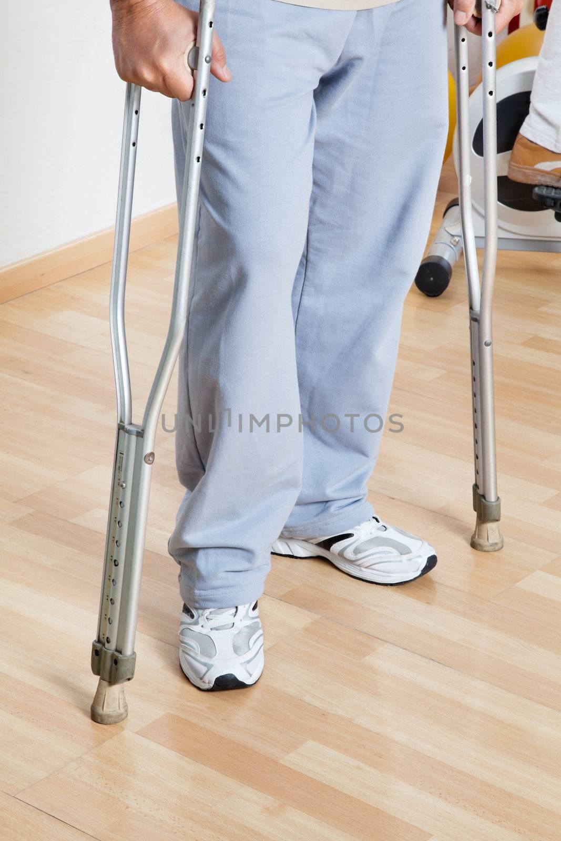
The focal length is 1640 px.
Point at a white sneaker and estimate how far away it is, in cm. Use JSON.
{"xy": [367, 553], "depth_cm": 248.9}
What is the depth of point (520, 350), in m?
3.347
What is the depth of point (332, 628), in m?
2.385
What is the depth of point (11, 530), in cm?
258.3
